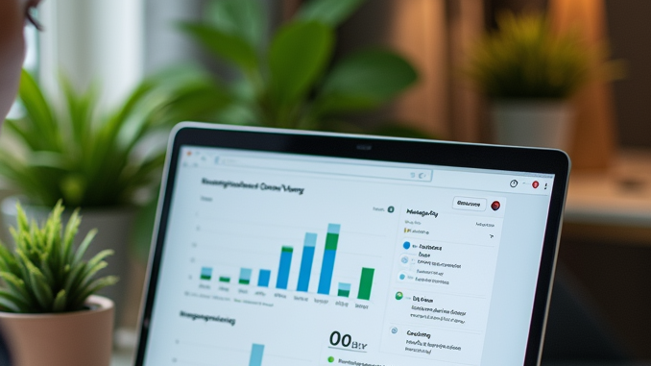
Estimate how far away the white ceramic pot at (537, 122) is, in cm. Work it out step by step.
Opposite edges: (491, 125), (573, 125)
True span ≈ 18.3 cm
Span in the image = 573 - 491 = 82 px
Focal length ≈ 1150 px
Distance = focal length · true span / span in the image = 1150 · 18.3 / 82 = 256.6 cm
